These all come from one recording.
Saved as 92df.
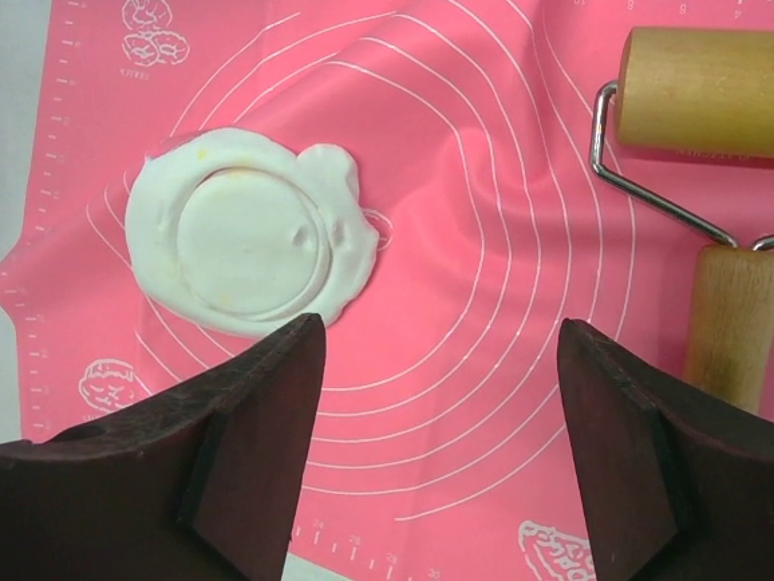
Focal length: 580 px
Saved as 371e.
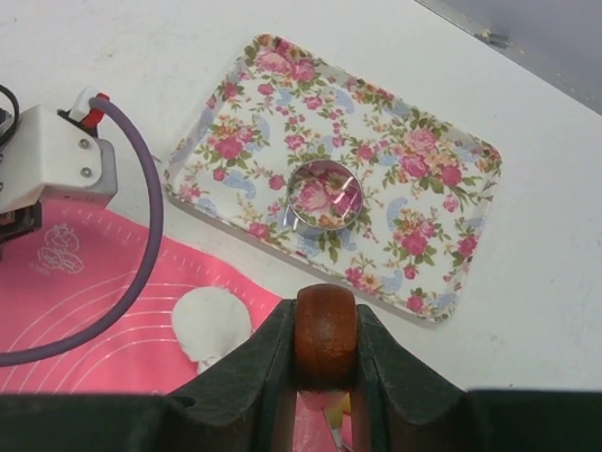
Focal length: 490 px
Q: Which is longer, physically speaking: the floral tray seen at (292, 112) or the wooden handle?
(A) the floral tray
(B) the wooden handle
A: A
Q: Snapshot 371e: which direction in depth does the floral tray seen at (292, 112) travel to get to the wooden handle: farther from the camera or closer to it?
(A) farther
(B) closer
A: B
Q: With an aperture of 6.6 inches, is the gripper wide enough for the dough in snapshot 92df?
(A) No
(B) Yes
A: B
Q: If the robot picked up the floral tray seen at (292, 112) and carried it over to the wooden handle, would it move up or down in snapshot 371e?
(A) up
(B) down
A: B
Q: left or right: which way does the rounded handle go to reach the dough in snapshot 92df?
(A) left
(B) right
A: A
